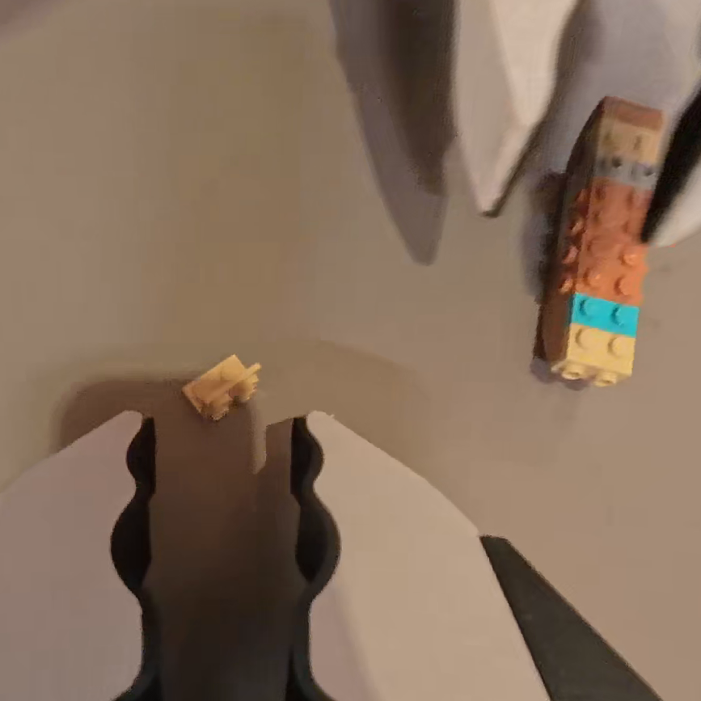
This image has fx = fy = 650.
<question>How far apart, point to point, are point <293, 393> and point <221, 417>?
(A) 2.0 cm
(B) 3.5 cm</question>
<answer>(A)</answer>
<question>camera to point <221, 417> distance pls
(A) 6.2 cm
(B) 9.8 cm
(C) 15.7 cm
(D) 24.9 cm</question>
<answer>(C)</answer>
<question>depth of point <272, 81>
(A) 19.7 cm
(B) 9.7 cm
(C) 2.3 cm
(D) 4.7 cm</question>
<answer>(A)</answer>
